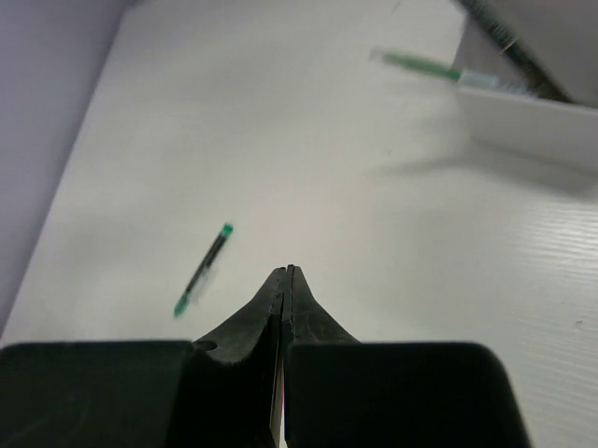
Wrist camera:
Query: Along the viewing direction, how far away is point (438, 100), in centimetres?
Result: Point (438, 100) lies at roughly 29.7 centimetres from the camera.
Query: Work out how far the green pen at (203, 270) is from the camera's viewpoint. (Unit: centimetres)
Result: The green pen at (203, 270) sits 40.3 centimetres from the camera.
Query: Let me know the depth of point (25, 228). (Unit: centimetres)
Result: Along the camera's viewing axis, point (25, 228) is 69.1 centimetres out.
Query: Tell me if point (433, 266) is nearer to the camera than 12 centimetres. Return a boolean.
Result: false
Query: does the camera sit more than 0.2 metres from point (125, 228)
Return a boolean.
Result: true
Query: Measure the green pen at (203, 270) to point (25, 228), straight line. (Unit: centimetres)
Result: A straight line from the green pen at (203, 270) to point (25, 228) would be 50.6 centimetres long.
